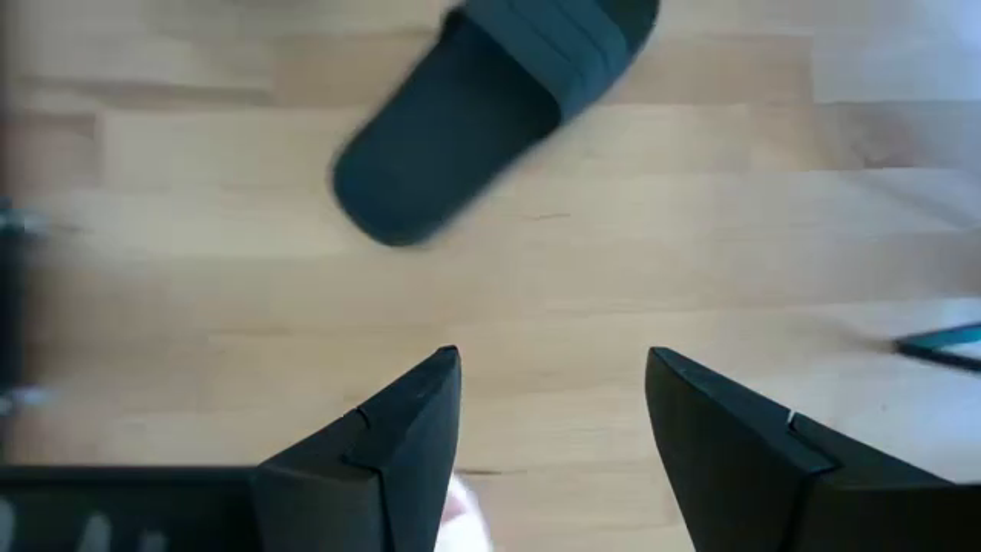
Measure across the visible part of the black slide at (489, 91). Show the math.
True size ~ 8.3 cm
Opposite edges: (441, 33), (533, 144)
Size in the image = sqrt((533 - 441)**2 + (144 - 33)**2) = 144 px
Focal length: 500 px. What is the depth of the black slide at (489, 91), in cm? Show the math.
Distance = focal length * true size / size in the image = 500 * 8.3 / 144 = 28.8 cm
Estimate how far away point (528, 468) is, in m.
0.32
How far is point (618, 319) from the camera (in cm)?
33.1
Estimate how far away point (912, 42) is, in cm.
36.2
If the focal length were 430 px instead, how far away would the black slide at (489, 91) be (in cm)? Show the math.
Distance = focal length * true size / size in the image = 430 * 8.3 / 144 = 24.8 cm
